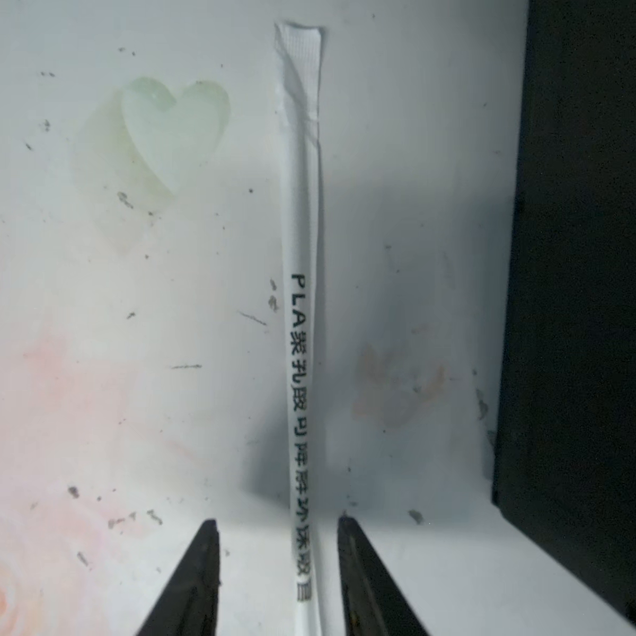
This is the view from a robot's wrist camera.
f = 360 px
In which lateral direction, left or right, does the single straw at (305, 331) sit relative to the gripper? right
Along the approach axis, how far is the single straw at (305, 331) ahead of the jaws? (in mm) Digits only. 39
